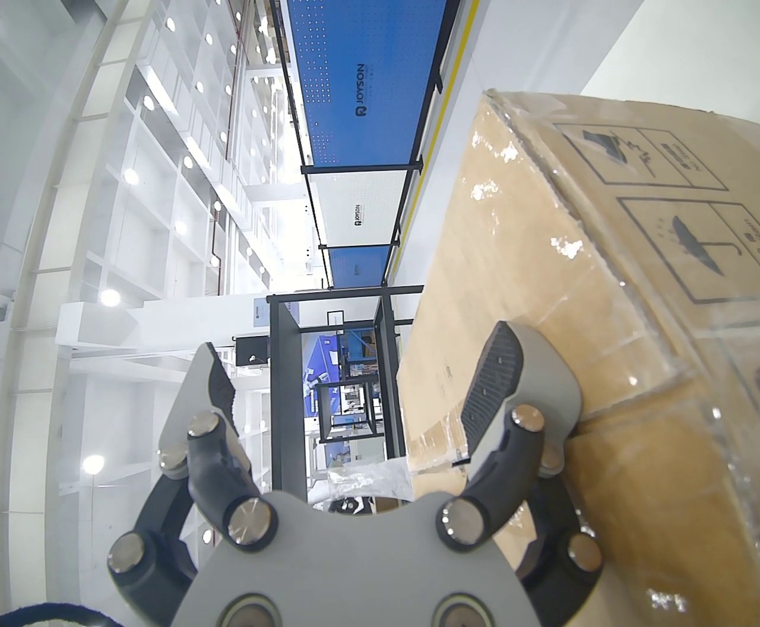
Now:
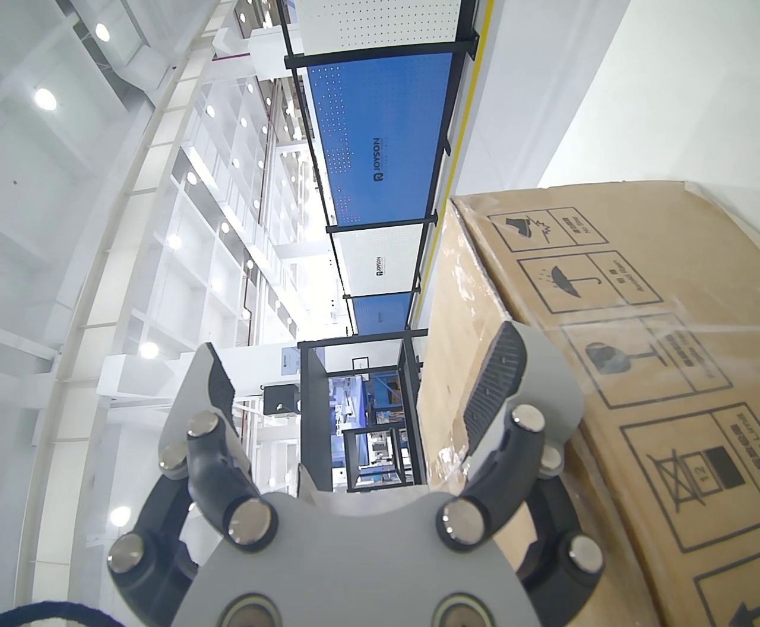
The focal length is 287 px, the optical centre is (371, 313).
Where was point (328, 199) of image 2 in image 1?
[304, 136]
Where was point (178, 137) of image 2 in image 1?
[133, 54]
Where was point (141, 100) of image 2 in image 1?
[91, 10]
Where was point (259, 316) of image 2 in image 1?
[229, 264]
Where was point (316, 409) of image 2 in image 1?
[288, 364]
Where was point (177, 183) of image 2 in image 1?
[132, 108]
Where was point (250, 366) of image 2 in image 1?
[221, 317]
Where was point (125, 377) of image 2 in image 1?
[85, 327]
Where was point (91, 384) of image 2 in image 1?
[48, 333]
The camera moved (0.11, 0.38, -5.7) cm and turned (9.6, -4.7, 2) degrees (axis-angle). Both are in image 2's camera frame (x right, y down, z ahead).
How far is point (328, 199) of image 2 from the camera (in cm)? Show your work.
In image 1: (304, 136)
Lens distortion: too large to triangulate
Depth ≈ 230.1 cm
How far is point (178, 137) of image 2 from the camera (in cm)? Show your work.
In image 1: (133, 54)
Lens distortion: too large to triangulate
Depth ≈ 389.6 cm
